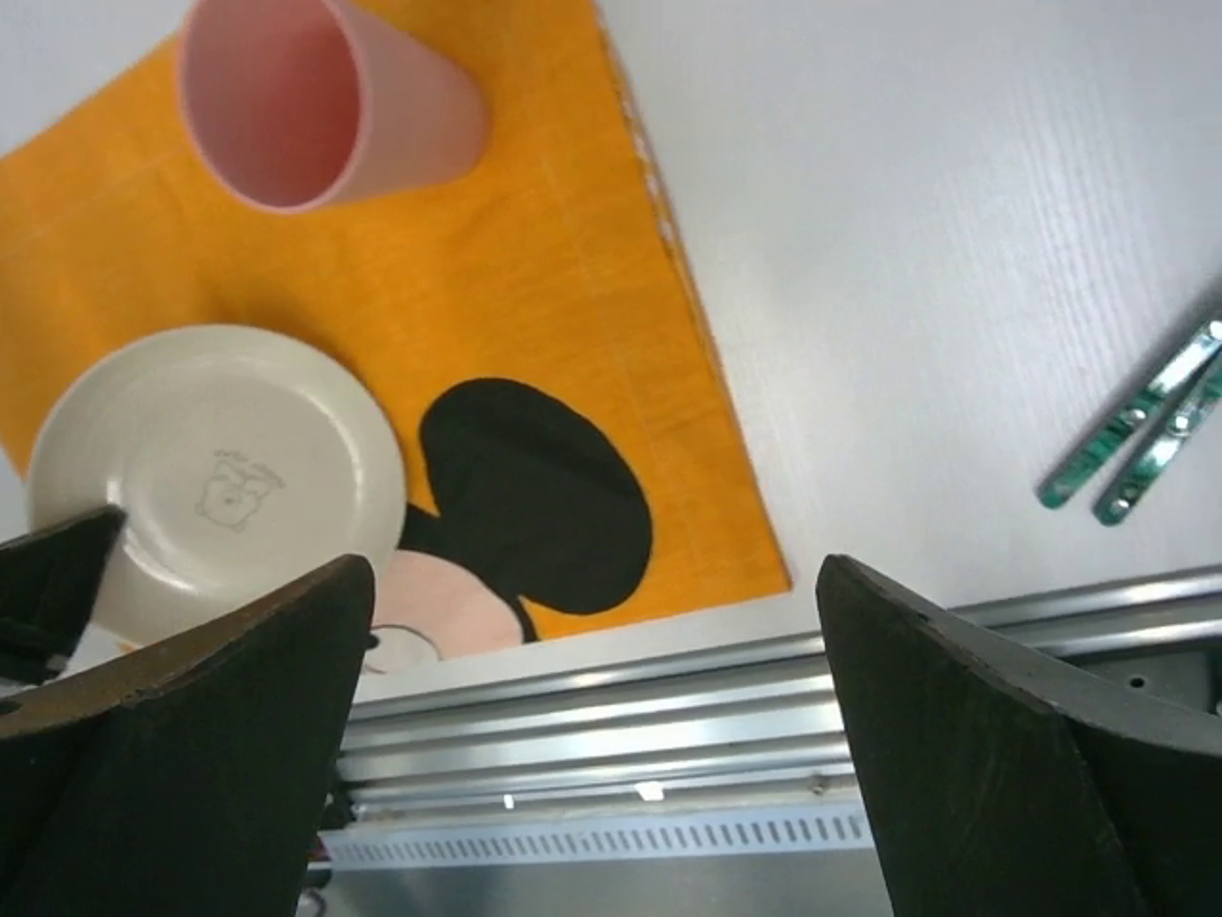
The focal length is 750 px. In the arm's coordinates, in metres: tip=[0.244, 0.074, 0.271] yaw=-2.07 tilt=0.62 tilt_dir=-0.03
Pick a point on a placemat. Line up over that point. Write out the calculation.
Placemat: at (518, 306)
Where the gripper would land: (754, 348)
Offset right in the picture ≈ -0.131 m
Offset up in the picture ≈ 0.015 m
Picture right, in the arm's axes = (cos(yaw), sin(yaw)) = (cos(-2.07), sin(-2.07)) = (-0.479, -0.878)
Picture up, in the arm's axes = (-sin(yaw), cos(yaw)) = (0.878, -0.479)
Move = offset right × picture right + offset up × picture up = -0.131 × (-0.479, -0.878) + 0.015 × (0.878, -0.479) = (0.076, 0.108) m
New position = tip + move = (0.244, 0.074) + (0.076, 0.108) = (0.320, 0.182) m
Distance to move = √(0.076² + 0.108²) = 0.132 m
Lined up to begin with (within 0.02 m)? 0.132 ≥ 0.02, so no
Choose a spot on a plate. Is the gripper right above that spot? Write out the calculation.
Plate: at (218, 478)
Where the gripper would land: (754, 348)
Offset right in the picture ≈ -0.340 m
Offset up in the picture ≈ -0.105 m
Picture right, in the arm's axes = (cos(yaw), sin(yaw)) = (cos(-2.07), sin(-2.07)) = (-0.479, -0.878)
Picture up, in the arm's axes = (-sin(yaw), cos(yaw)) = (0.878, -0.479)
Move = offset right × picture right + offset up × picture up = -0.340 × (-0.479, -0.878) + (-0.105) × (0.878, -0.479) = (0.071, 0.349) m
New position = tip + move = (0.244, 0.074) + (0.071, 0.349) = (0.315, 0.423) m
Distance to move = √(0.071² + 0.349²) = 0.356 m
Lined up (within 0.02 m)? 0.356 ≥ 0.02, so no
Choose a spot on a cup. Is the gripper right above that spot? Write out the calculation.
Cup: at (314, 106)
Where the gripper would land: (754, 348)
Offset right in the picture ≈ -0.202 m
Offset up in the picture ≈ 0.111 m
Picture right, in the arm's axes = (cos(yaw), sin(yaw)) = (cos(-2.07), sin(-2.07)) = (-0.479, -0.878)
Picture up, in the arm's axes = (-sin(yaw), cos(yaw)) = (0.878, -0.479)
Move = offset right × picture right + offset up × picture up = -0.202 × (-0.479, -0.878) + 0.111 × (0.878, -0.479) = (0.194, 0.124) m
New position = tip + move = (0.244, 0.074) + (0.194, 0.124) = (0.438, 0.198) m
Distance to move = √(0.194² + 0.124²) = 0.230 m
Lined up (within 0.02 m)? 0.230 ≥ 0.02, so no
